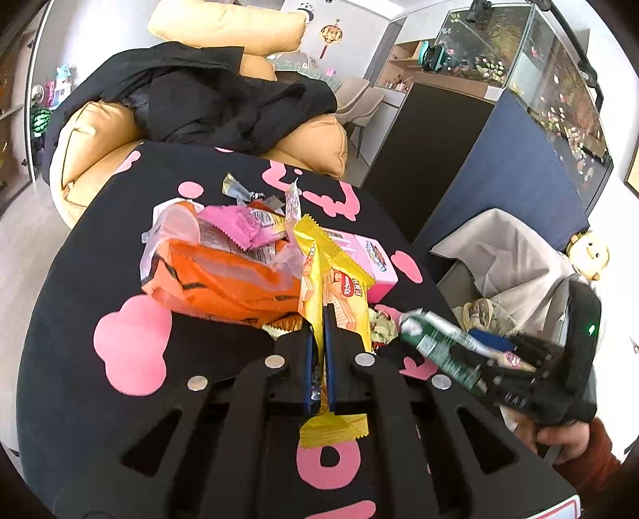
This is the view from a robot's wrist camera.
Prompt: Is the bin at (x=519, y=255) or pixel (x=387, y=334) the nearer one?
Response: pixel (x=387, y=334)

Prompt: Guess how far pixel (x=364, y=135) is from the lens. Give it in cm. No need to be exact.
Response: 278

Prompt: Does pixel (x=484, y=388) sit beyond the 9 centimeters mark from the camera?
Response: yes

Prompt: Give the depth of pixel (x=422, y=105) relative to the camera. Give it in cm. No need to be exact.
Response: 63

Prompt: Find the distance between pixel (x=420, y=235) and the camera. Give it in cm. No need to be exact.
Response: 59

